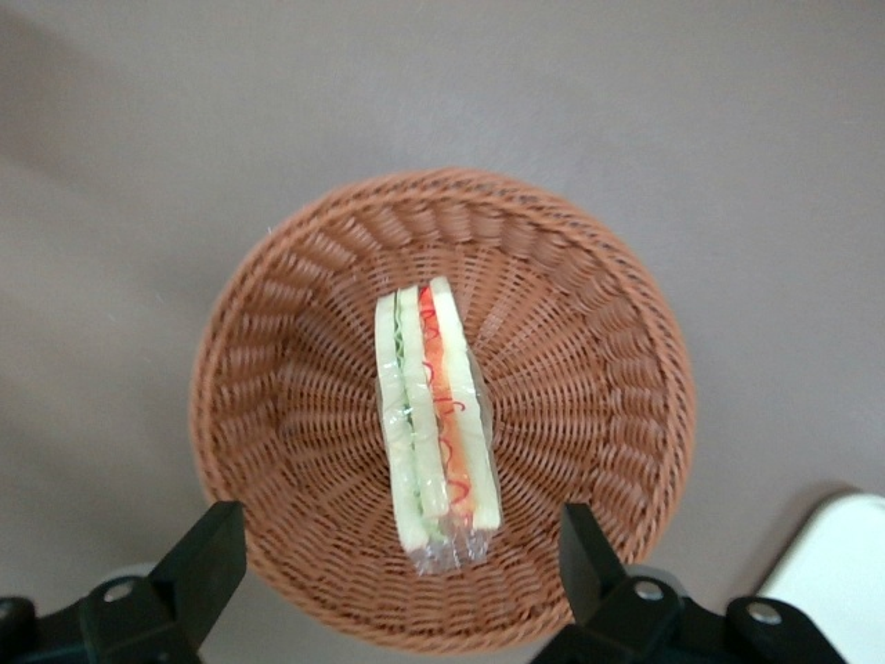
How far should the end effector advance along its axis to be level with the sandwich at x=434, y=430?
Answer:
0.090 metres
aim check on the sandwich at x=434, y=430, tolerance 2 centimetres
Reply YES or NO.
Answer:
YES
